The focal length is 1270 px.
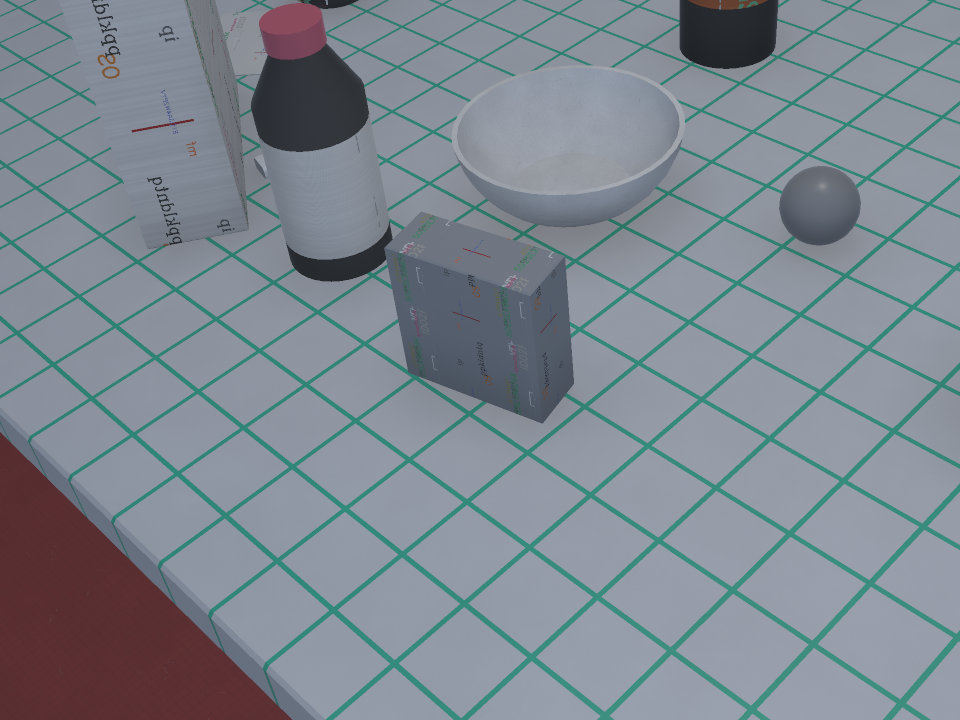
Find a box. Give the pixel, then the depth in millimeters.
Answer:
(483, 314), 549 millimeters

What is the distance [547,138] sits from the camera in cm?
72.5

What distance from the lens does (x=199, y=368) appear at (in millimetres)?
629

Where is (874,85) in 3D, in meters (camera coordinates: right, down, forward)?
(0.234, -0.163, 0.751)

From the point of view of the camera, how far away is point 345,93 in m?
0.609

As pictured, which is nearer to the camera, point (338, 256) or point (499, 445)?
point (499, 445)

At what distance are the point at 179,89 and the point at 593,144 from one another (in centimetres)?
23.1

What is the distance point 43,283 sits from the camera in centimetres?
69.3

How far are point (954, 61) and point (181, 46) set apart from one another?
1.487 feet

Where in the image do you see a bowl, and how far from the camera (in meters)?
(569, 143), 0.725 meters

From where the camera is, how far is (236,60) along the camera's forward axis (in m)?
0.850

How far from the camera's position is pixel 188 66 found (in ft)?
2.089

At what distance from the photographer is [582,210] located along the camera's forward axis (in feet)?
2.096

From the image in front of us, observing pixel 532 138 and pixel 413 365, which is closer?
pixel 413 365

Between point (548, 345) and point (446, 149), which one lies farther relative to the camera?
point (446, 149)

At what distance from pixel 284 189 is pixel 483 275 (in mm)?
148

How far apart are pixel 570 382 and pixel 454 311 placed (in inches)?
2.70

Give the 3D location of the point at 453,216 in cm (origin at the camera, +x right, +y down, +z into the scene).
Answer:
(-1.5, -7.9, 69.9)

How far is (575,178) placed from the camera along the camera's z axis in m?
0.707
